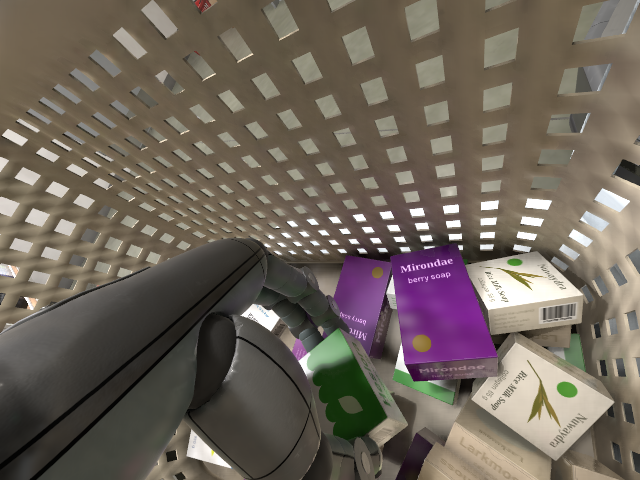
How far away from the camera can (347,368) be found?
17.9 centimetres

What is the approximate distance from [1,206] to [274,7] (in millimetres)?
2433

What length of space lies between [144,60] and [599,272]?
29.9 cm

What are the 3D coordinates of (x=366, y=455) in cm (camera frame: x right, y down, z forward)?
(2.1, 9.9, 13.2)

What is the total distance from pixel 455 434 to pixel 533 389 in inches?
2.37

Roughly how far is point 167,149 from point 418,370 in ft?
0.796

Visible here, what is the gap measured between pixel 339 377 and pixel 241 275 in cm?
10.9

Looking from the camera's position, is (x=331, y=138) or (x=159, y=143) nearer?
(x=331, y=138)

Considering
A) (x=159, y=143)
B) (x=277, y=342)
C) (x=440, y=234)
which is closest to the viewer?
(x=277, y=342)

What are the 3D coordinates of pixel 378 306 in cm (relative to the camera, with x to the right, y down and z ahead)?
(5.8, 6.6, 28.5)

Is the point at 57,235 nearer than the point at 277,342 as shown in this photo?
No

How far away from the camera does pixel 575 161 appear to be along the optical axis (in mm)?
146

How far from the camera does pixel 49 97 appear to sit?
0.191 m

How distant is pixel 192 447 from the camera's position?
1.137ft

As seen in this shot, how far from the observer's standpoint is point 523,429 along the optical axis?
192 mm

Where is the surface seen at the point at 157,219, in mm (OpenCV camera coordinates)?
(-193, -24, 340)

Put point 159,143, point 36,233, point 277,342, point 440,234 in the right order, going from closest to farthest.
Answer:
point 277,342 → point 159,143 → point 440,234 → point 36,233

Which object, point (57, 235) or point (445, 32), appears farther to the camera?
point (57, 235)

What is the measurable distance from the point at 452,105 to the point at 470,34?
3.2 cm

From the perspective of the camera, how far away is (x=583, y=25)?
74.0cm

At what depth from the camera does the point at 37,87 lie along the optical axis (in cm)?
18.4

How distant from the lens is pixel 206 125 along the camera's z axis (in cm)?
18.4

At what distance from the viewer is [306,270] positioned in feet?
0.629
